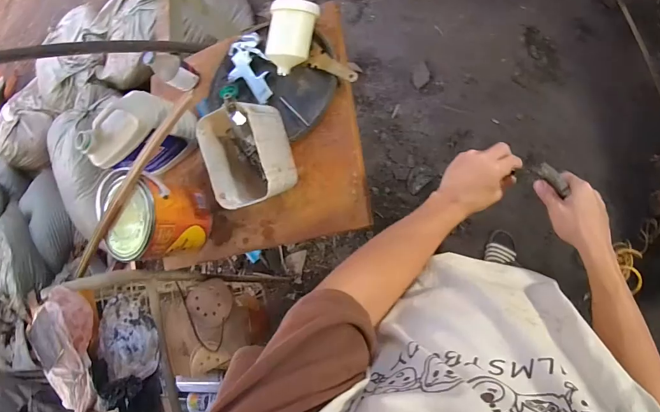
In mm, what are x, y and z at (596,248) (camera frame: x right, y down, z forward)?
(312, 42, 382)

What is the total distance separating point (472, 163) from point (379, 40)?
51.94 inches

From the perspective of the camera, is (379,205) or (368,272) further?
(379,205)

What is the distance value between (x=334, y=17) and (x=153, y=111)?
43.6 centimetres

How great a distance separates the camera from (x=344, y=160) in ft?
2.541

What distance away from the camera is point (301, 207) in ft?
2.604

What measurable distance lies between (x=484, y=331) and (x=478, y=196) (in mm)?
221

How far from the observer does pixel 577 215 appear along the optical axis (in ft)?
1.360

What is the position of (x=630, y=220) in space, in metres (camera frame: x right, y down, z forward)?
(1.146, 0.016, 1.184)

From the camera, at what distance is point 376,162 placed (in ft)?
5.170

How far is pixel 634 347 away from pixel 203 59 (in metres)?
1.014

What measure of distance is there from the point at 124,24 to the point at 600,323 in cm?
236.0

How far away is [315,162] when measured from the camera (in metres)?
0.794

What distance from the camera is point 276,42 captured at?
753mm

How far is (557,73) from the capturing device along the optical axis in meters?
1.363

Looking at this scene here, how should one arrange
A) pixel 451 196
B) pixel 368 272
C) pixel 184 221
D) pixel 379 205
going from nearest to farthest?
1. pixel 368 272
2. pixel 451 196
3. pixel 184 221
4. pixel 379 205

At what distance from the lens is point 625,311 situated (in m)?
0.338

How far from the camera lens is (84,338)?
683 millimetres

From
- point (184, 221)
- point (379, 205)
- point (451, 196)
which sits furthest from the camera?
point (379, 205)

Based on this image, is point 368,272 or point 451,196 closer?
point 368,272

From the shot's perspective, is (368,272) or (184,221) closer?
(368,272)

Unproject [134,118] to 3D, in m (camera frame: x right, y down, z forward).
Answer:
(-0.392, -0.183, 0.699)

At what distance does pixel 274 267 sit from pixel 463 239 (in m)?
0.776
